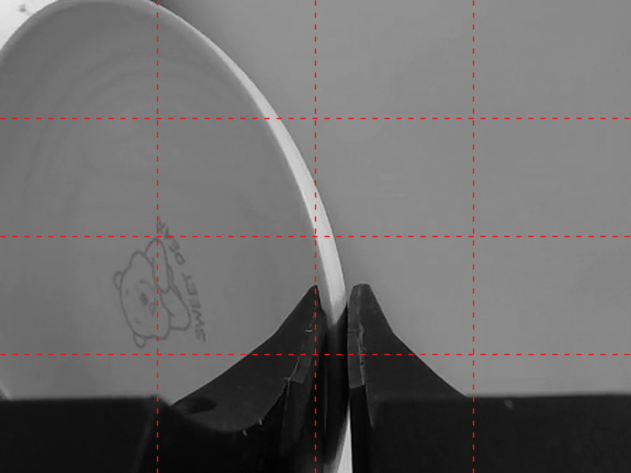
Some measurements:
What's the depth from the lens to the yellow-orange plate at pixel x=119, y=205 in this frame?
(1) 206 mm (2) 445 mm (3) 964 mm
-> (1) 206 mm
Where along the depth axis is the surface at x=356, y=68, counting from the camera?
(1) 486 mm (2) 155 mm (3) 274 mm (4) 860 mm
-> (1) 486 mm
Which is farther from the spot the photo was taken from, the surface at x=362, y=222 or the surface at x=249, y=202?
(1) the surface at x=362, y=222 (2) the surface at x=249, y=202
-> (1) the surface at x=362, y=222
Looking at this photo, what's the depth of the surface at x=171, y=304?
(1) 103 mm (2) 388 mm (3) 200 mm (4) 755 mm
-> (3) 200 mm
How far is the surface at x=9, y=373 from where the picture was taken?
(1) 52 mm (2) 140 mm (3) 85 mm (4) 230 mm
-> (4) 230 mm
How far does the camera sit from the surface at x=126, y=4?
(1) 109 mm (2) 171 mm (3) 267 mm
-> (2) 171 mm
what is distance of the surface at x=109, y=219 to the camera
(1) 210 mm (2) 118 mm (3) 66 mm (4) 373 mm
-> (1) 210 mm
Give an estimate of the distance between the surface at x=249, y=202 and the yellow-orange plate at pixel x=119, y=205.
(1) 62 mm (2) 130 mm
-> (1) 62 mm
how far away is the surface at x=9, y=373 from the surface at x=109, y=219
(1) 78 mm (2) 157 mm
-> (1) 78 mm
